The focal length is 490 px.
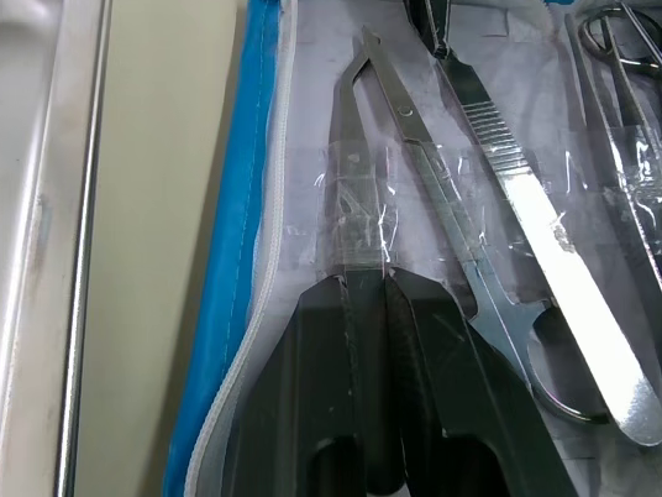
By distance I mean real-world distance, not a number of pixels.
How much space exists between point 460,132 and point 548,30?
5.4cm

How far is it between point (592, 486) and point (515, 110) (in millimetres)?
89

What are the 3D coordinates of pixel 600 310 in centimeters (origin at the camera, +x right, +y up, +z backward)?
(5.4, -1.2, -9.8)

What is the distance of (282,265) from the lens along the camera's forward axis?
0.104 metres

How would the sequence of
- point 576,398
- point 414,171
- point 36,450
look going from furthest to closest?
point 414,171 > point 576,398 > point 36,450

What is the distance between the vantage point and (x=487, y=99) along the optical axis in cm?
12.6

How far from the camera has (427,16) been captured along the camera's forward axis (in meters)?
0.131

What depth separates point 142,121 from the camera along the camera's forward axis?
5.37 inches

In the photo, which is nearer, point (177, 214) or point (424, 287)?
point (424, 287)

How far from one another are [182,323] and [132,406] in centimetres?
2.0

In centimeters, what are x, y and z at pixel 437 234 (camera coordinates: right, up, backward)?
(2.3, 0.3, -10.7)

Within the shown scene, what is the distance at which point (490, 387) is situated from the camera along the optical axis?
0.209 ft

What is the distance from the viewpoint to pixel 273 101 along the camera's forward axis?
0.416 ft

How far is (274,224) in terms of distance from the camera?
10.6cm

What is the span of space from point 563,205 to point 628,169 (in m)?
0.021

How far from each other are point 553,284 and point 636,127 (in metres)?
0.055

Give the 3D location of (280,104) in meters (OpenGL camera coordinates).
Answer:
(-0.013, 0.037, -0.123)

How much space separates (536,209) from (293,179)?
2.18 inches

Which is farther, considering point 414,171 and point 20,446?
point 414,171

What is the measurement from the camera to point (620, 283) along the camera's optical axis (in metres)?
0.105

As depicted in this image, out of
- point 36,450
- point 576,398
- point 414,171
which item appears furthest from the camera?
point 414,171

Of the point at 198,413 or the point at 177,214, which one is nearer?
the point at 198,413

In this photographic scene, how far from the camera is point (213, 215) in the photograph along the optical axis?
12.1 centimetres
